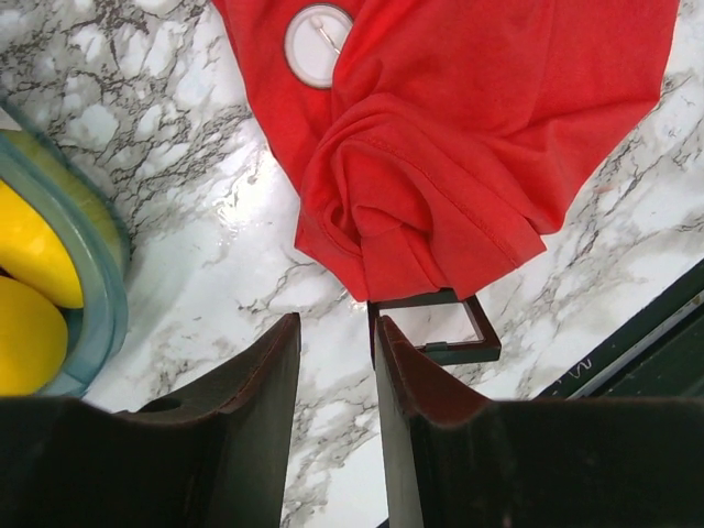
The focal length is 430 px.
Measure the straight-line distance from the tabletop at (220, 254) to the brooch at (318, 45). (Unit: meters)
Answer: 0.145
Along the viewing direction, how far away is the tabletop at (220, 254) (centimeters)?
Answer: 29.2
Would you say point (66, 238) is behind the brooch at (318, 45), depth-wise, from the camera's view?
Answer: No.
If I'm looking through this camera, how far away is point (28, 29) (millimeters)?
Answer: 243
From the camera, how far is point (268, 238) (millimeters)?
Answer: 287
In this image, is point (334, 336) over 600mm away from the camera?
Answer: No.
